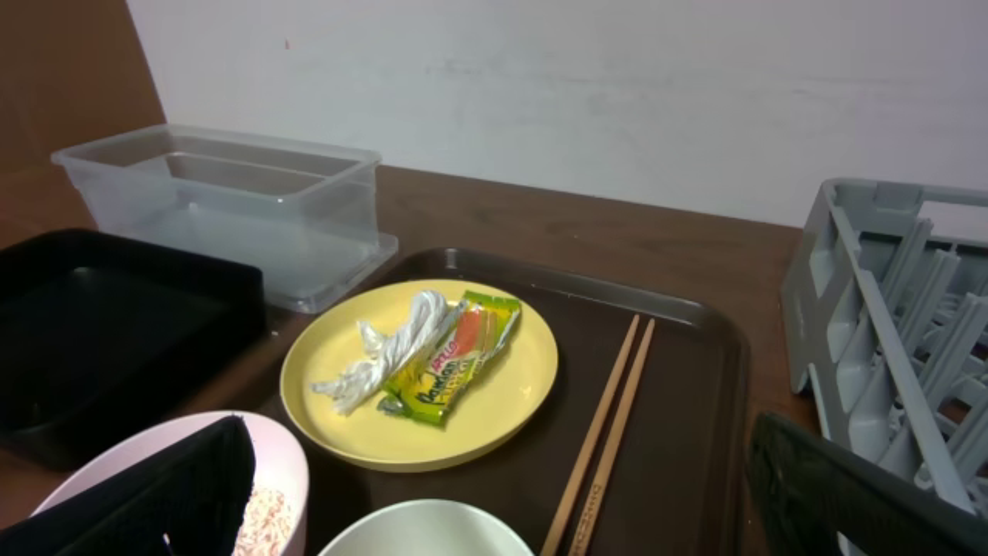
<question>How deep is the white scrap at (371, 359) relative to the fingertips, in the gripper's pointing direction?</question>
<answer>Looks like 231 millimeters.</answer>
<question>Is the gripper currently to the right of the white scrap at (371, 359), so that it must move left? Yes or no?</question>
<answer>Yes</answer>
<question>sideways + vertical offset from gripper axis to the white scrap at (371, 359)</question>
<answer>The gripper should go 87 millimeters to the left and 133 millimeters down.</answer>
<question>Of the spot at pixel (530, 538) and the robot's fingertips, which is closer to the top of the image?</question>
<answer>The robot's fingertips are closer to the top edge than the spot at pixel (530, 538).</answer>
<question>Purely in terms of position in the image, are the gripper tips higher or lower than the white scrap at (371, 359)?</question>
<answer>In the image, the gripper tips appear lower than the white scrap at (371, 359).</answer>
